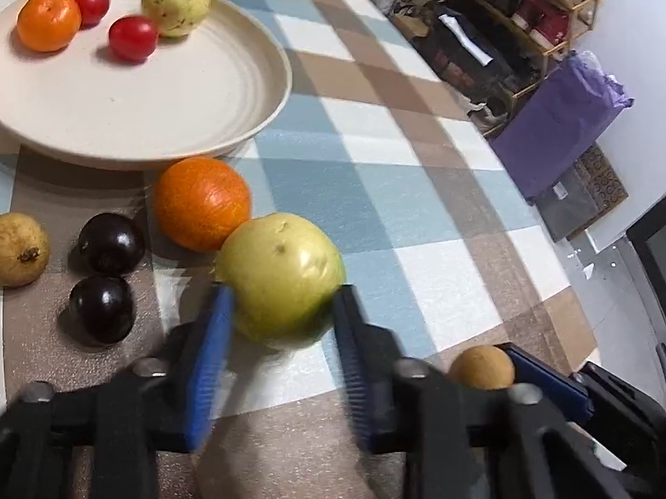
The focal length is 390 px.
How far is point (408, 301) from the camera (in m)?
0.214
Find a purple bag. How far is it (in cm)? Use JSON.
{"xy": [562, 115], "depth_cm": 114.3}
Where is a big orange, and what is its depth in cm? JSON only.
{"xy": [202, 203], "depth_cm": 16.1}
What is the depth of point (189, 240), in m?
0.165
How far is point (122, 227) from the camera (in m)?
0.152
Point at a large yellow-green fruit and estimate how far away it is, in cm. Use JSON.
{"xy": [281, 276], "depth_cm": 12.6}
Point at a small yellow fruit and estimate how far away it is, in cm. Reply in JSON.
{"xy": [13, 248], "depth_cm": 12.3}
